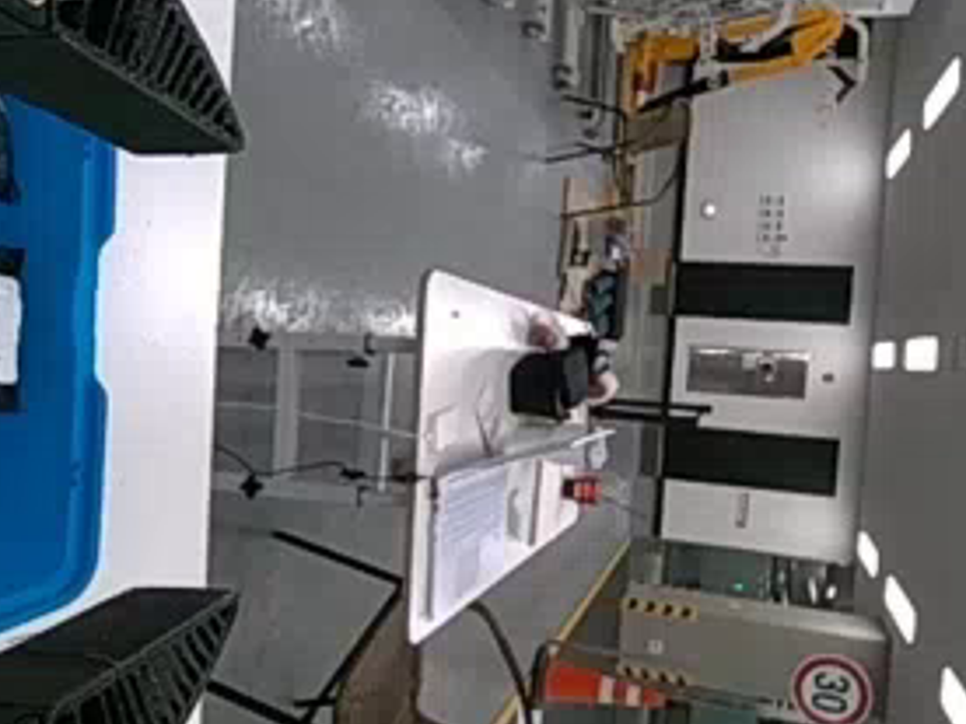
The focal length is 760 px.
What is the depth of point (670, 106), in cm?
435.0
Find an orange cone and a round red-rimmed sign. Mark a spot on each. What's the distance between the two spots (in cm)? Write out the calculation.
Orange cone: at (575, 687), depth ≈ 471.6 cm
Round red-rimmed sign: at (831, 680), depth ≈ 445.2 cm
Difference across the image ≈ 149.9 cm
Depth difference = 471.6 - 445.2 = 26.4 cm
Total distance = √(difference across the image² + depth difference²) = √(149.9² + 26.4²) = 152.2 cm
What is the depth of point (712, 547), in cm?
977.5
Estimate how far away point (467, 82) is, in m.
3.080
